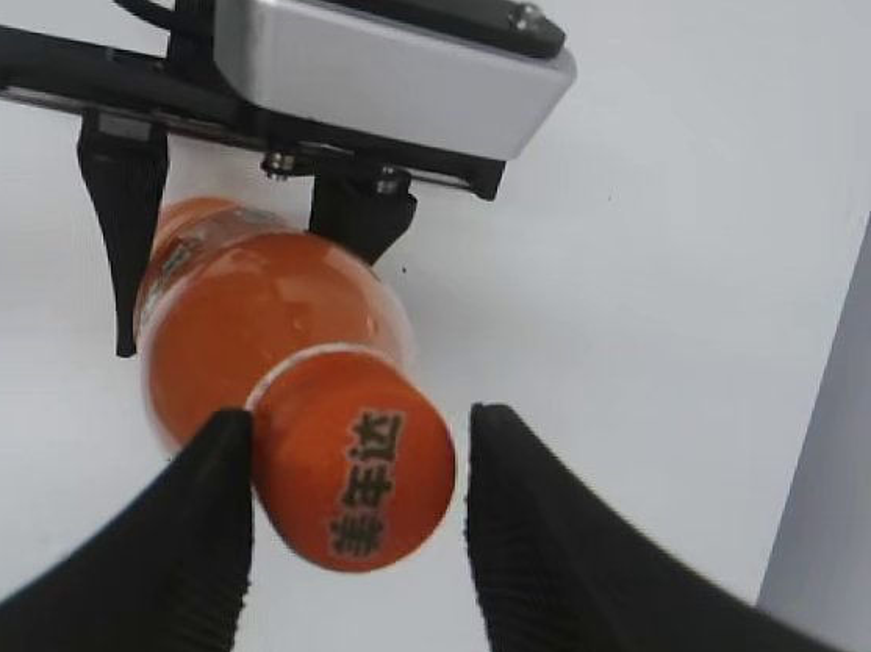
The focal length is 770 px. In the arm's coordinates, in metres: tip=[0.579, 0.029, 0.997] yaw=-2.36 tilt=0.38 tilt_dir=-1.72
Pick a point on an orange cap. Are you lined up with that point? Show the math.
Orange cap: pixel (363, 469)
Where the gripper would land: (367, 468)
Gap right in the picture ≈ -0.004 m
Gap up in the picture ≈ 0.004 m
Picture right, in the arm's axes = (cos(yaw), sin(yaw)) = (cos(-2.36), sin(-2.36)) = (-0.710, -0.704)
Picture up, in the arm's axes = (-sin(yaw), cos(yaw)) = (0.704, -0.710)
Move = gap right × picture right + gap up × picture up = -0.004 × (-0.710, -0.704) + 0.004 × (0.704, -0.710) = (0.006, 0.000) m
Goal = tip + move = (0.579, 0.029) + (0.006, 0.000) = (0.585, 0.029) m
Length of the move = √(0.006² + 0.000²) = 0.006 m
Lined up (within 0.02 m)? 0.006 < 0.02, so yes
